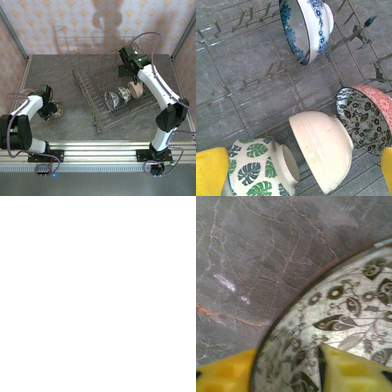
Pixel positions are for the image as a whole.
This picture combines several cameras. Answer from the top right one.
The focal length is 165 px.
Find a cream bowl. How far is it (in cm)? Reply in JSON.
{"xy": [322, 145], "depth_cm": 19.2}
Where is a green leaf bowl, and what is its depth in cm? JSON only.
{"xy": [263, 170], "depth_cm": 19.0}
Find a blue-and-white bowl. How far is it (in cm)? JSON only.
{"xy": [307, 23], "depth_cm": 19.8}
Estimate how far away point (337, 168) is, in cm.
19.5
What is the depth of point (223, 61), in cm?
31.8
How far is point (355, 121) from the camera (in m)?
0.31
